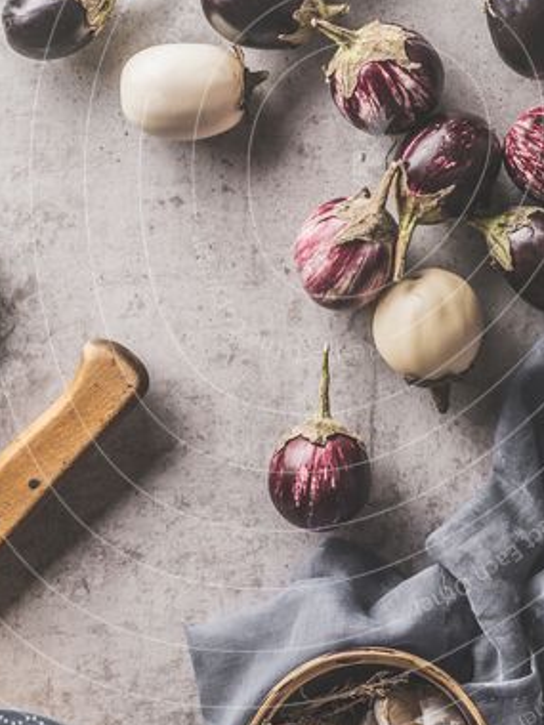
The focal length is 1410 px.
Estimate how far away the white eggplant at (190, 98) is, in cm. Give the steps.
Edge pixels: (119, 81), (260, 81)
Physical size ≈ 9.2 cm
Size in the image = 260 - 119 = 141 px
Distance = focal length · physical size / size in the image = 1410 · 9.2 / 141 = 92.0 cm
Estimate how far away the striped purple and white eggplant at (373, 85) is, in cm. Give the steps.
Edge pixels: (325, 76), (444, 76)
Physical size ≈ 7.7 cm
Size in the image = 444 - 325 = 119 px
Distance = focal length · physical size / size in the image = 1410 · 7.7 / 119 = 91.2 cm
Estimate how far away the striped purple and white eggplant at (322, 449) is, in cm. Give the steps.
Edge pixels: (327, 347), (309, 531)
Physical size ≈ 12.1 cm
Size in the image = √((327 - 309)² + (531 - 347)²) = 185 px
Distance = focal length · physical size / size in the image = 1410 · 12.1 / 185 = 92.2 cm
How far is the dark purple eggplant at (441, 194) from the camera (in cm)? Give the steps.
Edge pixels: (478, 117), (397, 277)
Physical size ≈ 11.5 cm
Size in the image = √((478 - 397)² + (277 - 117)²) = 179 px
Distance = focal length · physical size / size in the image = 1410 · 11.5 / 179 = 90.6 cm
